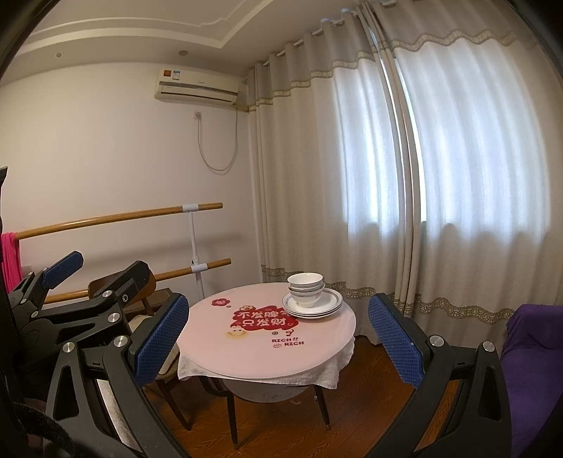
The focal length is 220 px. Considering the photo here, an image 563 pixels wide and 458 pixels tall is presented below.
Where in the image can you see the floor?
(274, 430)

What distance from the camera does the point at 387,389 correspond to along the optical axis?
907 mm

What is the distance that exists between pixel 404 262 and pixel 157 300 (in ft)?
5.893

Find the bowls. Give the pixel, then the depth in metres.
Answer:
[305,284], 0.700 metres

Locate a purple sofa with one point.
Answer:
(531, 359)

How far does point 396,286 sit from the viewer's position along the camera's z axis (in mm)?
1287

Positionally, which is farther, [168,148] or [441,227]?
[168,148]

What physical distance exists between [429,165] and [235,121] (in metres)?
1.919

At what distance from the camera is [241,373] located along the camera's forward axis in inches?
17.53

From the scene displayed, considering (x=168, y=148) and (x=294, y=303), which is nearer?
(x=294, y=303)

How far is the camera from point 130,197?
148.3 cm

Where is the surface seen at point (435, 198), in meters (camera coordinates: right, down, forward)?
(0.890, -0.209, 0.979)

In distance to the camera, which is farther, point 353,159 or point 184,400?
point 353,159

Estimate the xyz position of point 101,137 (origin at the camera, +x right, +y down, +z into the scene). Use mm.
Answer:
(-1439, -801, 1217)

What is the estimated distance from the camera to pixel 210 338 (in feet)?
1.939

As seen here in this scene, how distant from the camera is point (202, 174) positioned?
76.06 inches

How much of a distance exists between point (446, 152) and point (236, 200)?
192.2 centimetres

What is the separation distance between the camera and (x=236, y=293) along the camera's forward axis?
90.9 centimetres

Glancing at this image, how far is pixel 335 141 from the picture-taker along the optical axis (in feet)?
4.810

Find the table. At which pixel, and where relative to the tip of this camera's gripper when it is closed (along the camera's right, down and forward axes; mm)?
(253, 352), offset (-65, 275, 395)

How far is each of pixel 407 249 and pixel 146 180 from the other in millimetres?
2006
